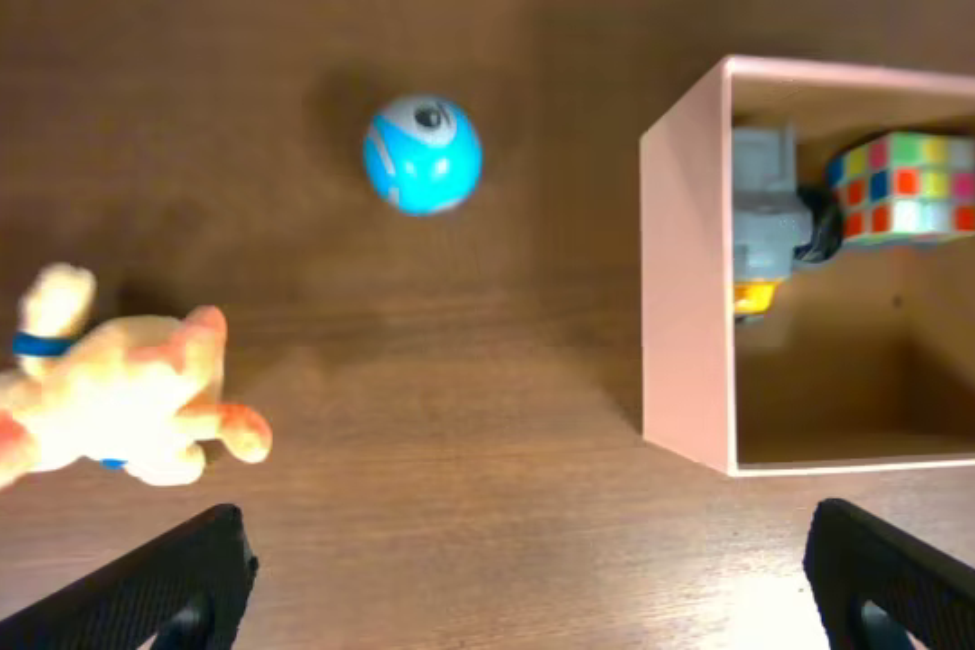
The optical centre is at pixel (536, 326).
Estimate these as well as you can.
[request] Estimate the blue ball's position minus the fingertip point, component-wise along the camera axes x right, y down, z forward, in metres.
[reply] (-0.054, -0.121, 0.188)
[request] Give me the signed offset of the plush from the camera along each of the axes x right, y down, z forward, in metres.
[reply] (-0.184, 0.031, 0.248)
